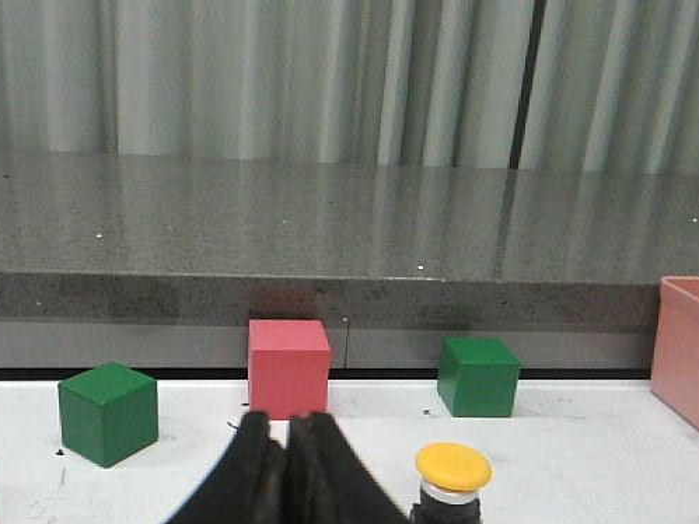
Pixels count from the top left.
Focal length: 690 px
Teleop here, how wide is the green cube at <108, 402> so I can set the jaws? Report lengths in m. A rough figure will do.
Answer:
Approx. 0.06 m
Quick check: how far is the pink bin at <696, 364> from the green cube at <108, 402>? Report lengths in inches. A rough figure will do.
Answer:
Approx. 17 in
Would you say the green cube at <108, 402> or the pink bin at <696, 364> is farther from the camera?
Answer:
The pink bin
